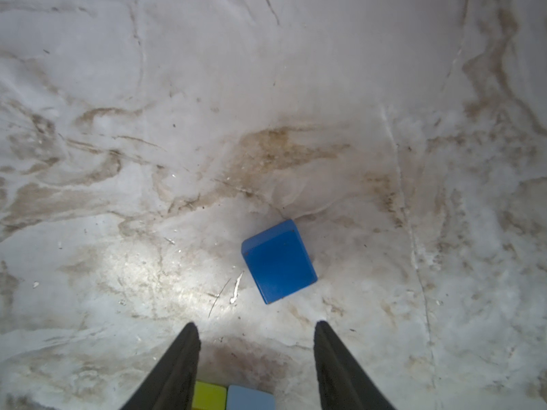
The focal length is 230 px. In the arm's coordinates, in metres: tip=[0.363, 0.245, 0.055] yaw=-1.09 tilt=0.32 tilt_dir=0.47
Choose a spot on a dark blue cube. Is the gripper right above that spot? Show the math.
Dark blue cube: pixel (278, 260)
Going straight down, the gripper lands at: (253, 286)
Gap right in the picture: about 0.012 m
Gap up in the picture: about 0.021 m
Picture right, in the arm's axes = (cos(yaw), sin(yaw)) = (cos(-1.09), sin(-1.09)) = (0.462, -0.887)
Picture up, in the arm's axes = (-sin(yaw), cos(yaw)) = (0.887, 0.462)
Move = gap right * picture right + gap up * picture up = 0.012 * (0.462, -0.887) + 0.021 * (0.887, 0.462) = (0.024, -0.001) m
New position = tip + move = (0.363, 0.245) + (0.024, -0.001) = (0.387, 0.244) m
Distance to move = sqrt(0.024^2 + (-0.001)^2) = 0.024 m
Lined up (within 0.02 m)? 0.024 >= 0.02, so no
